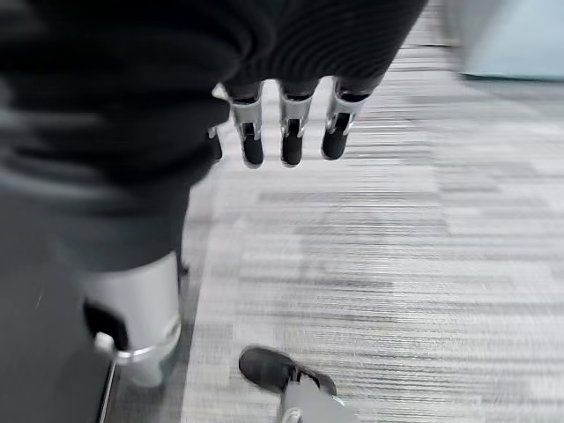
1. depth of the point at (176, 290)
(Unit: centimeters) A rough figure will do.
19 cm.
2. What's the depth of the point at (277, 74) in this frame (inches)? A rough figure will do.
3 in.
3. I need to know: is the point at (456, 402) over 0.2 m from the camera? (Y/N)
Y.
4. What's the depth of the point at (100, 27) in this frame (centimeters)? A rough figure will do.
4 cm.
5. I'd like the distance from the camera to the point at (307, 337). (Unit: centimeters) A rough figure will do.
54 cm.
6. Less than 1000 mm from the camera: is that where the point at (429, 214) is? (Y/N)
Y.
